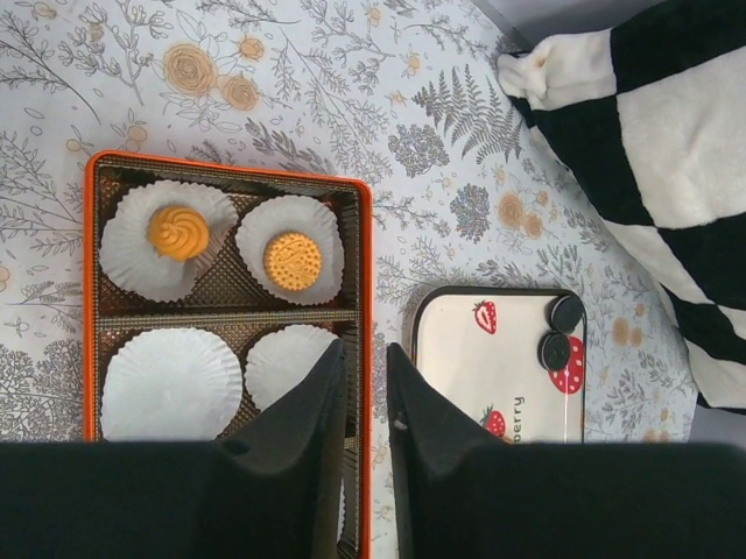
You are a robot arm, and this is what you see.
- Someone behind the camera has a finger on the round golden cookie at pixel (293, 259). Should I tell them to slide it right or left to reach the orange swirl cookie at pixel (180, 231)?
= left
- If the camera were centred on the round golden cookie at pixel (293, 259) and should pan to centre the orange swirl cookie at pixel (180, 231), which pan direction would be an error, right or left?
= right
